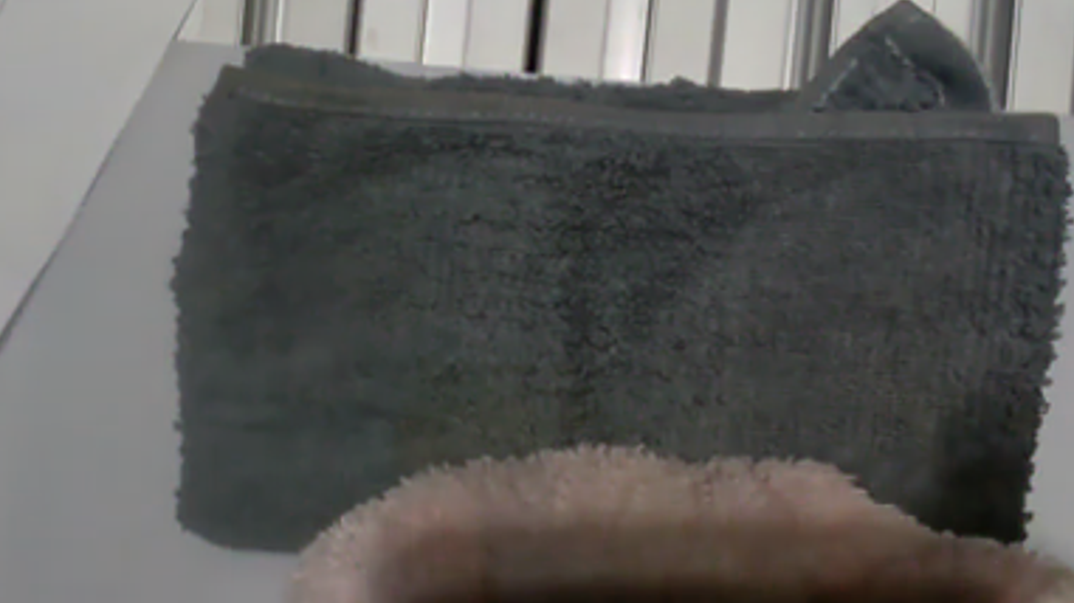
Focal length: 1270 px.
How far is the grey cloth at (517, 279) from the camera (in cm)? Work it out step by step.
Actual size ~ 18.4 cm
Edge pixels: (175, 285), (1057, 271)
Size in pixels = sqrt((1057 - 175)**2 + (285 - 271)**2) = 882 px
Distance = focal length * actual size / size in pixels = 1270 * 18.4 / 882 = 26.5 cm
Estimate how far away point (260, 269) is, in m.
0.267
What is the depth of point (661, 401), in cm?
27.7
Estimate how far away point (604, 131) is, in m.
0.264
